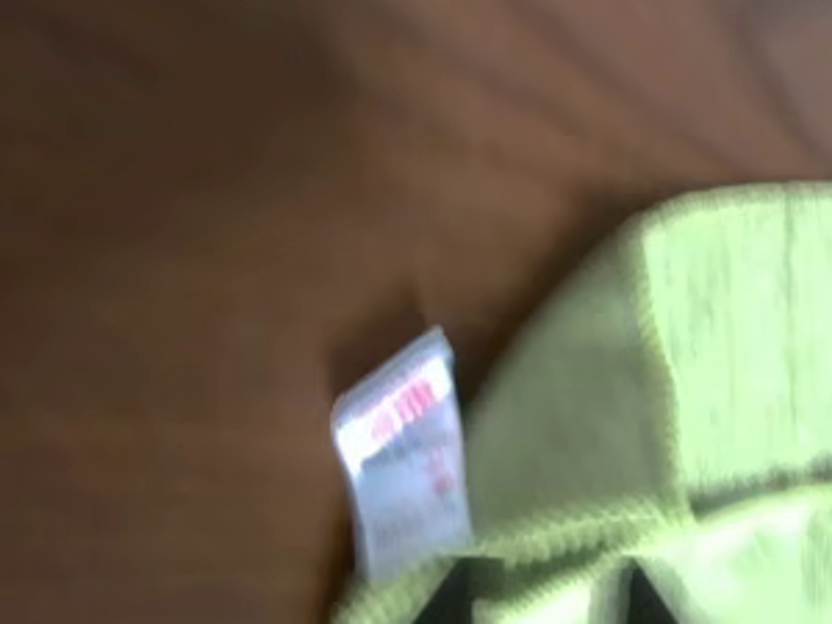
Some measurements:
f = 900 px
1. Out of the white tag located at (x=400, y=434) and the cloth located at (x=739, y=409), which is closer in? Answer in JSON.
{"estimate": "white tag"}
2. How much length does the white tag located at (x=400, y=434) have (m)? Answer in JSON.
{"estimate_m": 0.037}
